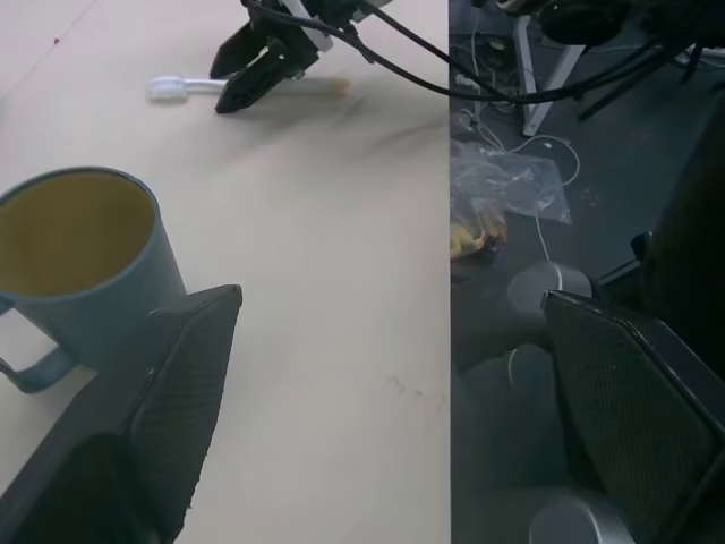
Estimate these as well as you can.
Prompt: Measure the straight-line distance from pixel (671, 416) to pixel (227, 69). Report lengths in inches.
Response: Roughly 17.6 inches in a straight line.

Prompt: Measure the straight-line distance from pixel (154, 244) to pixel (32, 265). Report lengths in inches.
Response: Roughly 2.7 inches in a straight line.

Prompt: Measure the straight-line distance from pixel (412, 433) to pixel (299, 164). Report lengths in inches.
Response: Roughly 9.2 inches in a straight line.

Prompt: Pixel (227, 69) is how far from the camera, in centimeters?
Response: Approximately 41.7 centimeters.

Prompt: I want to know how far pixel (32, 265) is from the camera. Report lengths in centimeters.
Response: Maybe 22.1 centimeters.

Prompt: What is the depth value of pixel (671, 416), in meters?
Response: That's 0.064 meters.

